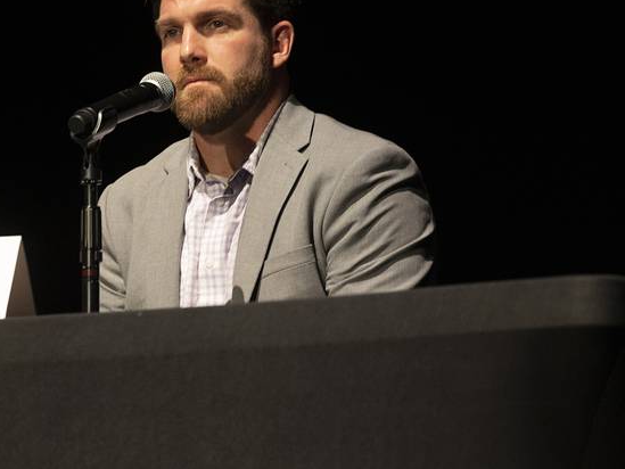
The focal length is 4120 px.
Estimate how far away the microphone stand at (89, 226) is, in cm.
490.3
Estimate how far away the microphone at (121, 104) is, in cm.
494.5
